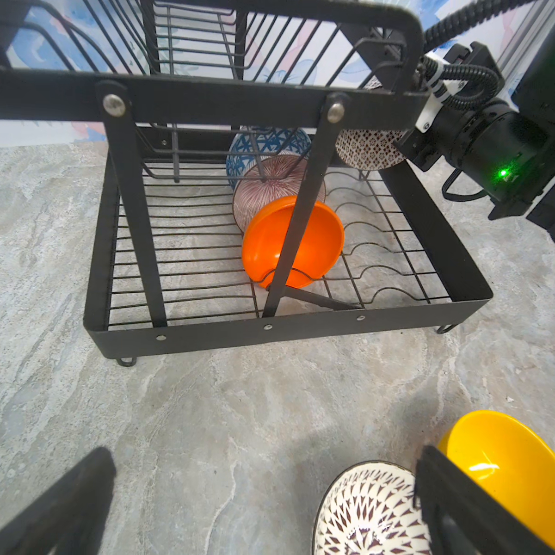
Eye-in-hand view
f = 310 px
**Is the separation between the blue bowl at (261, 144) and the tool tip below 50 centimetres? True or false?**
true

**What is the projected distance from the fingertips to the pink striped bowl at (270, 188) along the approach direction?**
approximately 30.6 centimetres

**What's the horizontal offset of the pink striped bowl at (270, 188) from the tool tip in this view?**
right: 1.1 centimetres

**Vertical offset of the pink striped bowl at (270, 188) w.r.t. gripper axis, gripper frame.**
up: 2.0 centimetres

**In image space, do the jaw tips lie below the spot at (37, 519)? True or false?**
false

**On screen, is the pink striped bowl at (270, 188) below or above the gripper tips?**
above

